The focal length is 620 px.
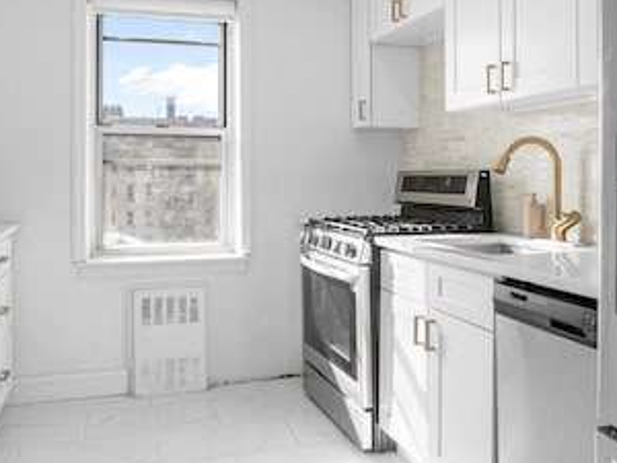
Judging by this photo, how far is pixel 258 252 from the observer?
3.71m

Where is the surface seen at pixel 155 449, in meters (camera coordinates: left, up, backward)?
(0.69, -0.96, -2.85)

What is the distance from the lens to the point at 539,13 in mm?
2206

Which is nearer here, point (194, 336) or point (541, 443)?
point (541, 443)

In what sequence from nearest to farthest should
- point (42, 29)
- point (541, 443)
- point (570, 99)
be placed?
point (541, 443), point (570, 99), point (42, 29)

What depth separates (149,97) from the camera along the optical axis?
3594 millimetres

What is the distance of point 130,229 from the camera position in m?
3.65

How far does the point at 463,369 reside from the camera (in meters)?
2.22

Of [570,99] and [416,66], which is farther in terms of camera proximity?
[416,66]

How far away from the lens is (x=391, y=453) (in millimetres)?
2887

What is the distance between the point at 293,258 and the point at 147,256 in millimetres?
863

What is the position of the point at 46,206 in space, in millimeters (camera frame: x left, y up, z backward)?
(1426, 140, -3314)

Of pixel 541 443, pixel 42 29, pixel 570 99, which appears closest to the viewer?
pixel 541 443

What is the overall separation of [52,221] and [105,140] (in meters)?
0.56

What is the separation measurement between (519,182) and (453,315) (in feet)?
3.14

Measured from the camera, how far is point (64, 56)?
3270mm

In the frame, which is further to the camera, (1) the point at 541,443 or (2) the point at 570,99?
(2) the point at 570,99

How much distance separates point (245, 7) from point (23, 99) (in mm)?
1351

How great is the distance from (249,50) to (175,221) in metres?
1.11

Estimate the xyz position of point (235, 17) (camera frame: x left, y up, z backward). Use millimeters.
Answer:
(438, 1277, -3578)

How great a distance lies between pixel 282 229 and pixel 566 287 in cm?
225

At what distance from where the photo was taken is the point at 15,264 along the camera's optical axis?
328 centimetres

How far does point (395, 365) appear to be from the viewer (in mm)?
2706
